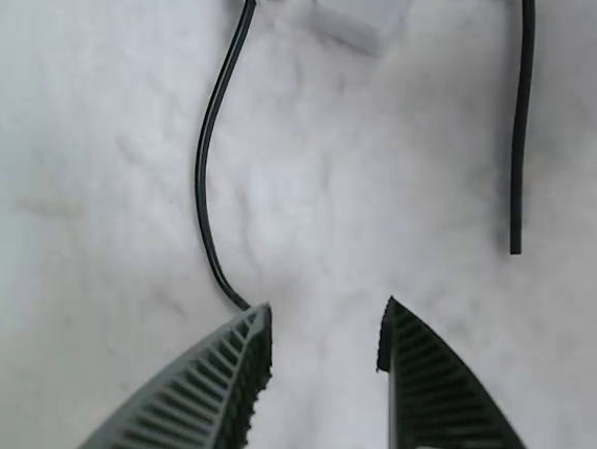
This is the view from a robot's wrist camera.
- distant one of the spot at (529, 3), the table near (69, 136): The table near (69, 136)
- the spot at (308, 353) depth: 17.0 centimeters
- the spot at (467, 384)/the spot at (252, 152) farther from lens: The spot at (252, 152)
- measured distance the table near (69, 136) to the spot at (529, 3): 18.2 centimeters
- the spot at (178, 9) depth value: 19.4 centimeters
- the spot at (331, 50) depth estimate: 18.1 centimeters
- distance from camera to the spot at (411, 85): 17.4 centimeters
